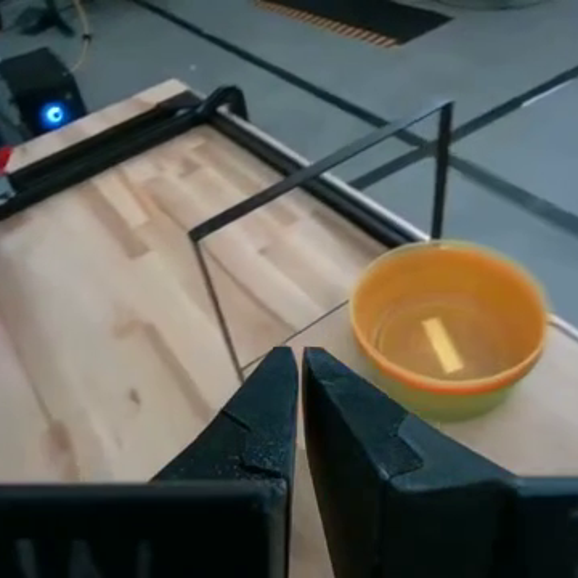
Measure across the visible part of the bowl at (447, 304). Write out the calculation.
Physical size ≈ 11.8 cm
Edge pixels: (374, 262), (516, 382)
Apparent size = √((516 - 374)² + (382 - 262)²) = 186 px
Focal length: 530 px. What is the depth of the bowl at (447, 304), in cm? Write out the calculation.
Depth = focal length · physical size / apparent size = 530 · 11.8 / 186 = 33.6 cm
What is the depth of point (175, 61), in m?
3.233
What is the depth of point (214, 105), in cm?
75.7
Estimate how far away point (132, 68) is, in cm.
329.5
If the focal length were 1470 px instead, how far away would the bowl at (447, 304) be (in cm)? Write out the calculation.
Depth = focal length · physical size / apparent size = 1470 · 11.8 / 186 = 93.3 cm
